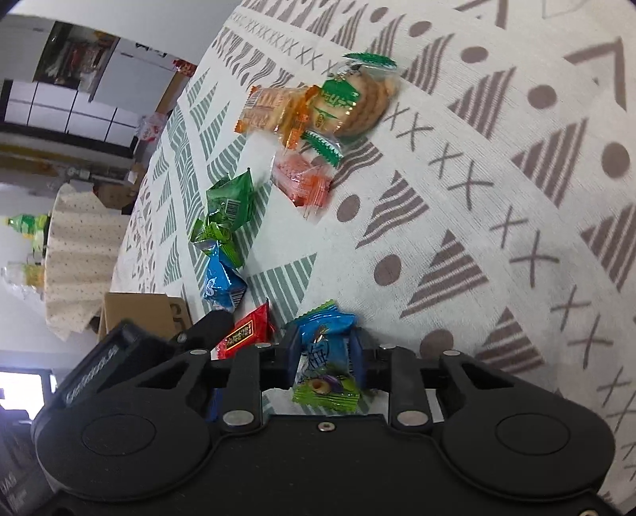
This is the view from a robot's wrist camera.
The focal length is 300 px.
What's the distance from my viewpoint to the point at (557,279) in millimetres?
About 94 mm.
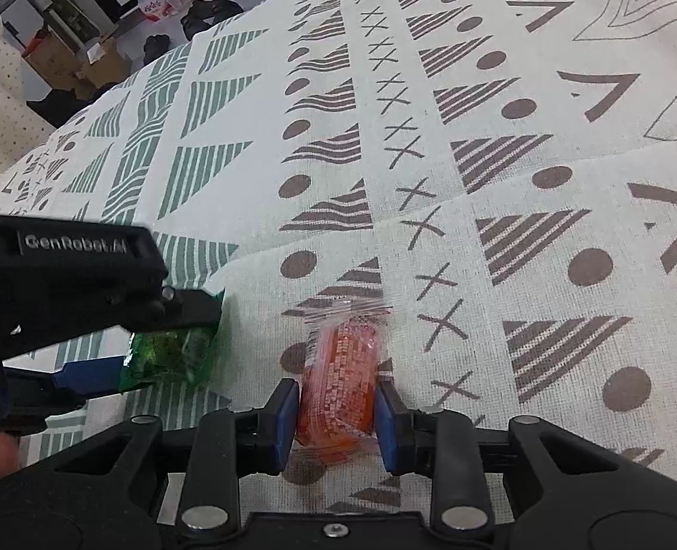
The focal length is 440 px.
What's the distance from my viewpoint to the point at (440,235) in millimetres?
About 179 mm.
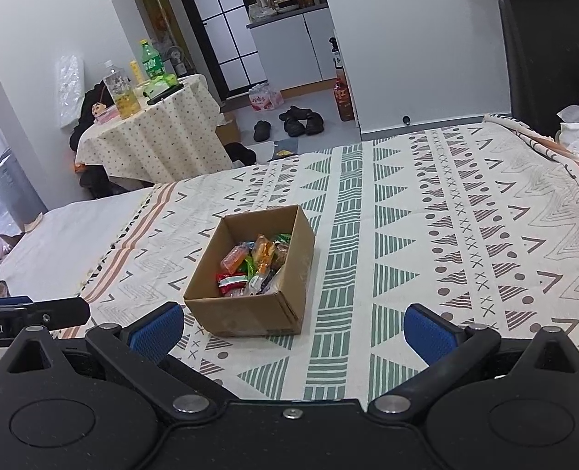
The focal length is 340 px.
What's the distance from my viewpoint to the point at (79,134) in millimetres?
About 1572 mm.
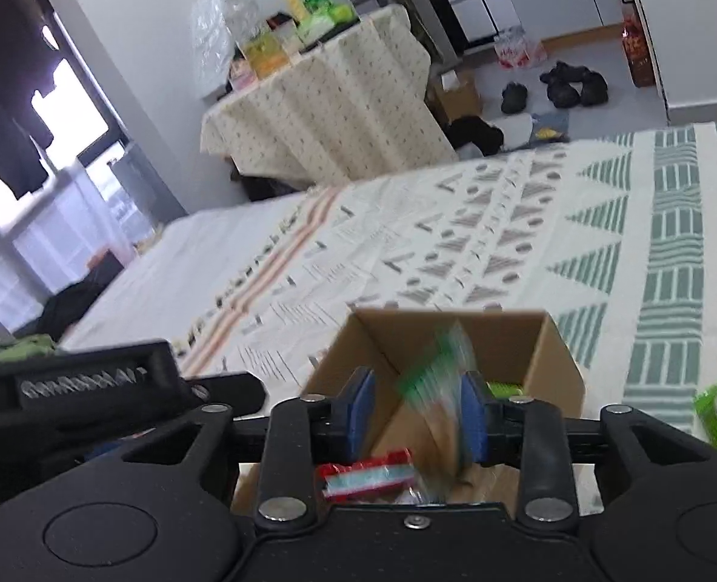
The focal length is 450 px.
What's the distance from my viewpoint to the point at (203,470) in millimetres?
About 70 mm.
